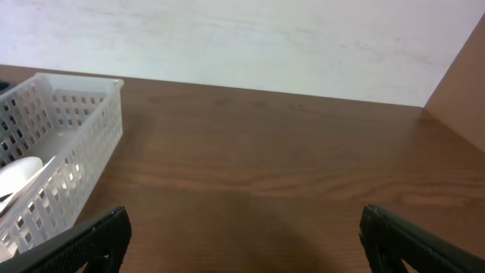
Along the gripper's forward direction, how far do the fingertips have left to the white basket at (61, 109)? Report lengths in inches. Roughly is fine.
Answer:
11 inches
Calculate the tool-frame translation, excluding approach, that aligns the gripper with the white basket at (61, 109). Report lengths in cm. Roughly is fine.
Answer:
27 centimeters left / 5 centimeters down
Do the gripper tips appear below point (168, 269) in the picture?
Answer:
no
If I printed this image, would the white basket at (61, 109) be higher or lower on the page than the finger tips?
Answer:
higher
